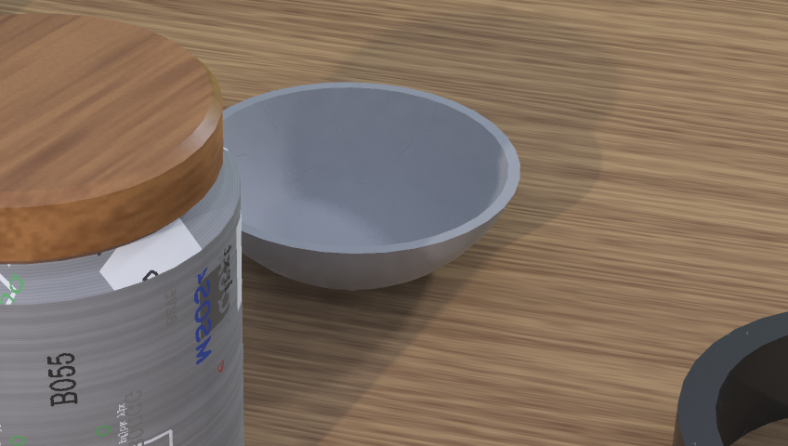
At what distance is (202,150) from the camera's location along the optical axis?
0.361m

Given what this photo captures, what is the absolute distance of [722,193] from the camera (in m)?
0.533

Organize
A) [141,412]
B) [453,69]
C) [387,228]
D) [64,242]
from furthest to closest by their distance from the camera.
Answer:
[453,69] → [387,228] → [141,412] → [64,242]

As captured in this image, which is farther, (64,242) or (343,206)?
(343,206)

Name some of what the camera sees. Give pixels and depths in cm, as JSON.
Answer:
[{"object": "bowl", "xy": [364, 181], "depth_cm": 52.3}]

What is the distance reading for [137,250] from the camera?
1.169 feet

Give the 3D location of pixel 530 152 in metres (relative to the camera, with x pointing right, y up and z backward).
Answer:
(0.038, 0.019, -0.549)

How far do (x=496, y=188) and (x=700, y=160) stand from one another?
80mm

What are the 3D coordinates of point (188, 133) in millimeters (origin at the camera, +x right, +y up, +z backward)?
(-37, 16, -360)

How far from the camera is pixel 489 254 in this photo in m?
0.505

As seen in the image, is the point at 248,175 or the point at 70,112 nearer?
the point at 70,112

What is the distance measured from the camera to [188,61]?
0.384 metres

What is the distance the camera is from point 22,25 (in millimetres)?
395

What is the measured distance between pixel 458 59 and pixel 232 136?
0.107 m

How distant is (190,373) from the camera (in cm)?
37.5

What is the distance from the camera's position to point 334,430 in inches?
17.40

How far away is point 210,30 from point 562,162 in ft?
0.415

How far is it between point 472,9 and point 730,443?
0.727 feet
